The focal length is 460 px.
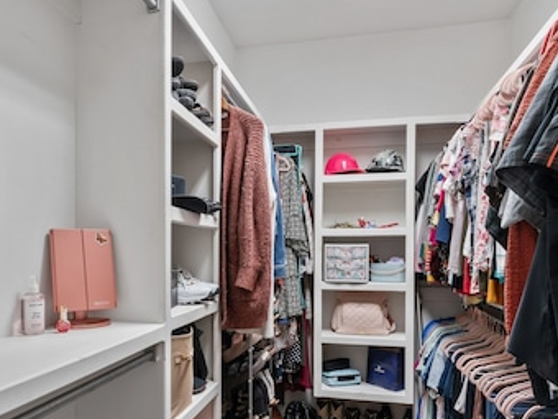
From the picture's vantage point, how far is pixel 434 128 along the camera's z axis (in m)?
3.11

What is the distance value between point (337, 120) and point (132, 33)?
2.05m

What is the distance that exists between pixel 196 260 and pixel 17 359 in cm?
97

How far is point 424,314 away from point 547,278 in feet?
7.12

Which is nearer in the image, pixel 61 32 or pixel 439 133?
pixel 61 32

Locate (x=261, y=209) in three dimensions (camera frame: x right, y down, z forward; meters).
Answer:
(-0.08, 0.01, 1.88)

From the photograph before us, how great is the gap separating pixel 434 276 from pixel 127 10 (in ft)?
6.67

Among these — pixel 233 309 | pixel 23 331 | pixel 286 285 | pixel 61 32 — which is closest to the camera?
pixel 23 331

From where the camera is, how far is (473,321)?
2789mm

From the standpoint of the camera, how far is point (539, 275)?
42.6 inches

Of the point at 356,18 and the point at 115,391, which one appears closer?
the point at 115,391

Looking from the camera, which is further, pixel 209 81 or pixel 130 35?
pixel 209 81

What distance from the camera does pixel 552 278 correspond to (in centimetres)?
100

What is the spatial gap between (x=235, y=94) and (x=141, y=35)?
812 mm

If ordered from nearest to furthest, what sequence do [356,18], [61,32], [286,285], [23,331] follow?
[23,331] → [61,32] → [286,285] → [356,18]

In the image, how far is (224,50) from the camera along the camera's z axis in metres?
3.06

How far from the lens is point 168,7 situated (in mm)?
1379

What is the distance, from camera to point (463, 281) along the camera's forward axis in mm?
2134

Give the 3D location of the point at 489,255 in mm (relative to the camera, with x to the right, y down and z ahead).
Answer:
(749, 173, 1721)

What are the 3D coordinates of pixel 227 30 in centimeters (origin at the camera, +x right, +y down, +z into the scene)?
(-36, -117, 313)

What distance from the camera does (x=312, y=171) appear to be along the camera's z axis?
10.8ft

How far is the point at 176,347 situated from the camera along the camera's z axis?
1468 mm

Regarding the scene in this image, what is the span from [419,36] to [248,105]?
1.48 metres
